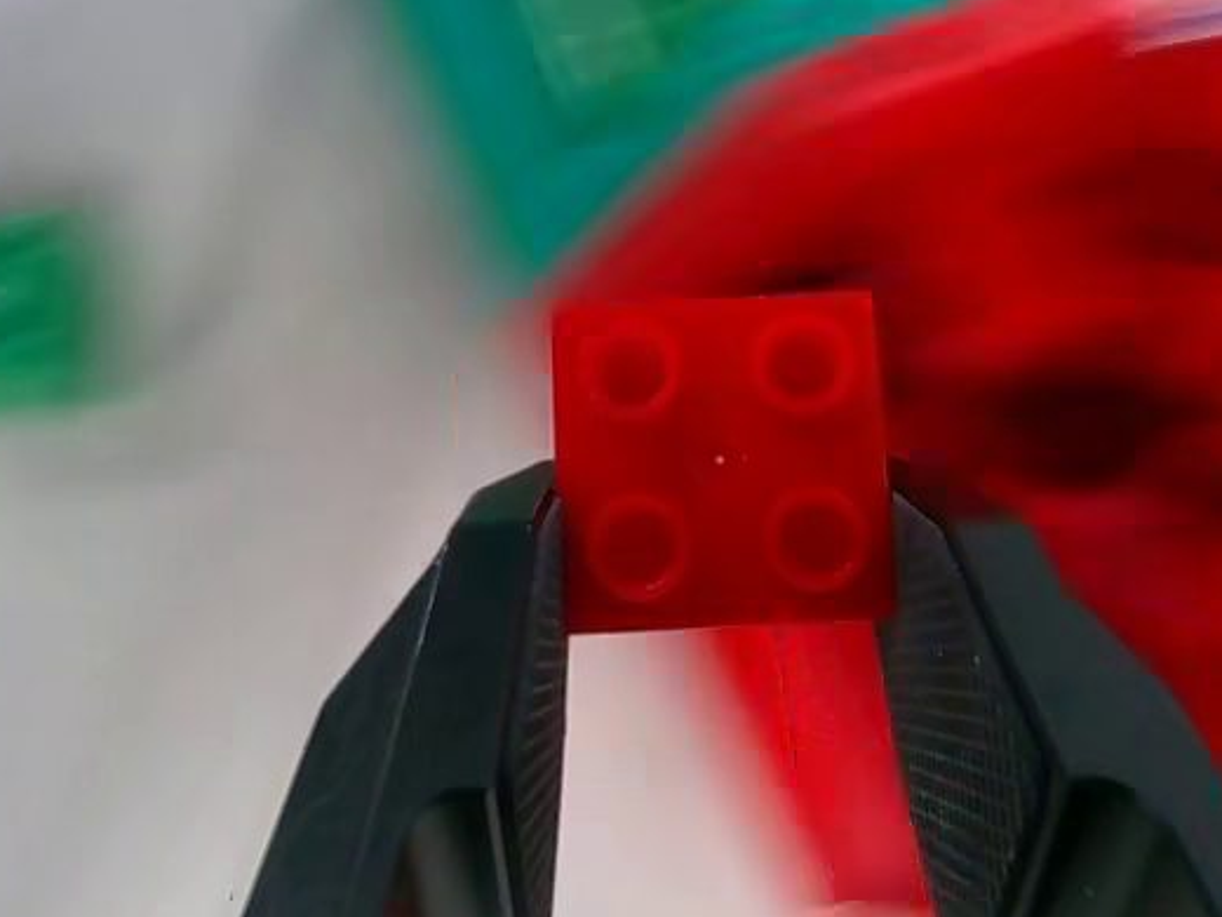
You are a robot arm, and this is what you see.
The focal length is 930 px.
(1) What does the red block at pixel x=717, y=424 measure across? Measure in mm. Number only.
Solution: 30
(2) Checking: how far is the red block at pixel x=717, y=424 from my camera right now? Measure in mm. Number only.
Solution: 87
